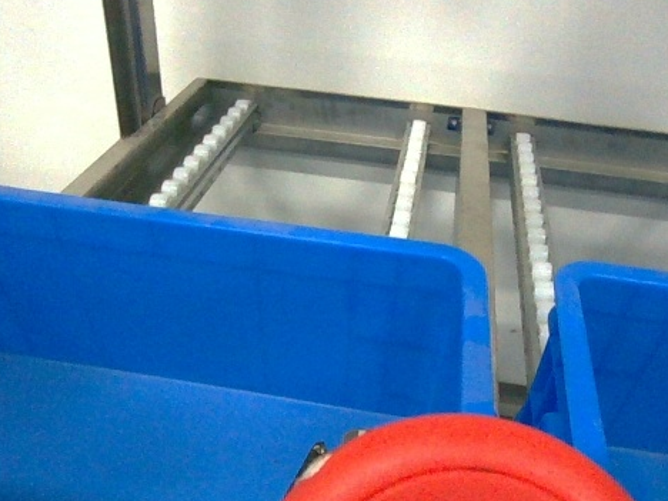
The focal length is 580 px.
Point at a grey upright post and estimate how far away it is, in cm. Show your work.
Position in the image: (132, 50)
Opposite edges: (110, 58), (158, 53)
Span in pixels = √((158 − 110)² + (58 − 53)²) = 48 px
Real span ≈ 6.8 cm
Depth = focal length × real span ÷ span in pixels = 580 × 6.8 ÷ 48 = 82.2 cm
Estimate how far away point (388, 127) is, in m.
0.95
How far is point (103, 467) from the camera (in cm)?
41.4
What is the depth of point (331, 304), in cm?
39.2
